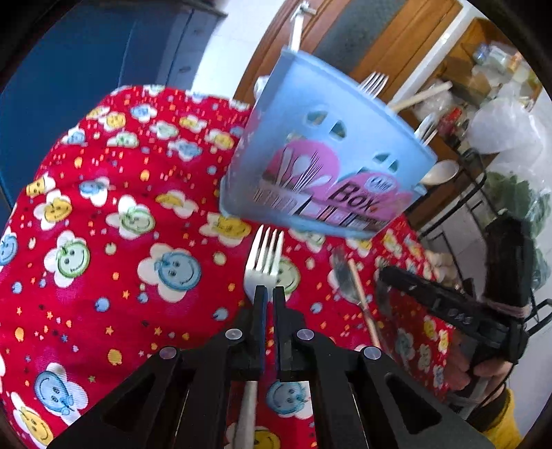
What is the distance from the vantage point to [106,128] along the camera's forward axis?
16.9cm

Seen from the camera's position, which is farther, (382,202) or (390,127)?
(382,202)

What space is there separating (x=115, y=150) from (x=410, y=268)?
384mm

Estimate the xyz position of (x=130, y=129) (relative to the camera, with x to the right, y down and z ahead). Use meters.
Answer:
(-0.166, -0.126, 0.187)

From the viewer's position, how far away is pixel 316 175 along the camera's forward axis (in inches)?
5.73

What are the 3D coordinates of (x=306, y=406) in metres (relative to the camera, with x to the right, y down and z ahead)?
(0.023, 0.114, 0.108)

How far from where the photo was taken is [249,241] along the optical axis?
0.158m

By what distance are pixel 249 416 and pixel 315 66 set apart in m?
0.201

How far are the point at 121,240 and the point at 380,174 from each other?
0.194m

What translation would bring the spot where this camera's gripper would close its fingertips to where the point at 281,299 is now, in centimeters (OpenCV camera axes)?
(0.5, -0.3, -2.6)

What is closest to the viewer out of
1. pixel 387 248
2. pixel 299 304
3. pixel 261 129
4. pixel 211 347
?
pixel 211 347

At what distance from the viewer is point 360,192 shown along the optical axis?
16.1cm

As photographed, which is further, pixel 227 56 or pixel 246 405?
pixel 227 56

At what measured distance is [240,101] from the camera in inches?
44.94

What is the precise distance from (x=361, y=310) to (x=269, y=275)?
0.337 feet

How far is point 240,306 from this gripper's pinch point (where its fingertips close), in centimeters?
2.3

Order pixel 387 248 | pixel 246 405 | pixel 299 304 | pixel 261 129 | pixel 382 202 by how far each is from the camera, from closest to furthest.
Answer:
1. pixel 246 405
2. pixel 261 129
3. pixel 299 304
4. pixel 382 202
5. pixel 387 248

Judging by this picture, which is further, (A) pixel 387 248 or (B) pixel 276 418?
(A) pixel 387 248

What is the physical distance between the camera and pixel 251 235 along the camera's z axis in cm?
16.4

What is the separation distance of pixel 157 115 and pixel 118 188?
14.6 centimetres

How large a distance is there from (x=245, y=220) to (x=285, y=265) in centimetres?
5.1

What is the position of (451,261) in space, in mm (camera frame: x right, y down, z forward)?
(548, 74, 477)

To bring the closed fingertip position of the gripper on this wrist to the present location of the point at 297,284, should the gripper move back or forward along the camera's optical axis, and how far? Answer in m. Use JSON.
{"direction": "forward", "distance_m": 0.028}

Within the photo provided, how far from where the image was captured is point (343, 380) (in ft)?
0.169

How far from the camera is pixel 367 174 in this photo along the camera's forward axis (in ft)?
0.479

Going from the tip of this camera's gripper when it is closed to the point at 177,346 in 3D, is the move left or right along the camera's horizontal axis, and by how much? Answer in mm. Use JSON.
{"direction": "left", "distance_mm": 54}

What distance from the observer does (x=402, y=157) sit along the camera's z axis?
134 millimetres
